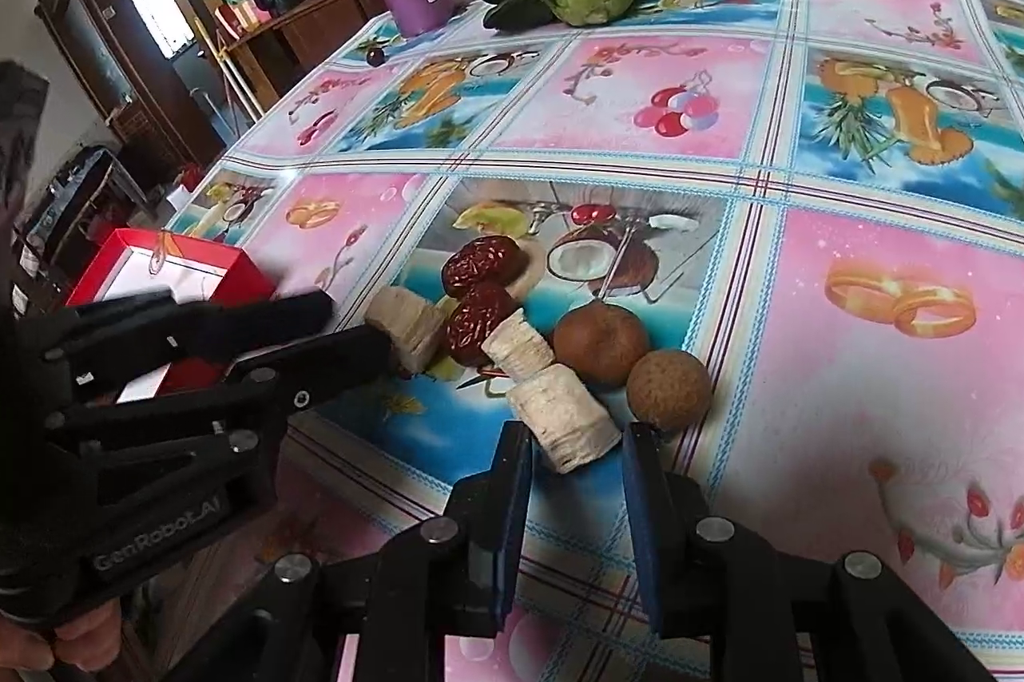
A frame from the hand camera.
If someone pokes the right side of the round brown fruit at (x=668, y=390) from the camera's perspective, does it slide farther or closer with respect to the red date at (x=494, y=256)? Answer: Closer.
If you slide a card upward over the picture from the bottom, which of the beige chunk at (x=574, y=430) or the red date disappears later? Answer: The red date.
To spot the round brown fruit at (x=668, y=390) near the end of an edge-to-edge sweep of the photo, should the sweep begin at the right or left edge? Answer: Left.
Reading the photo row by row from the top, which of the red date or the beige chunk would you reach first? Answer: The red date.
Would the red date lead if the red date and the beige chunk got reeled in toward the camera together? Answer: No.
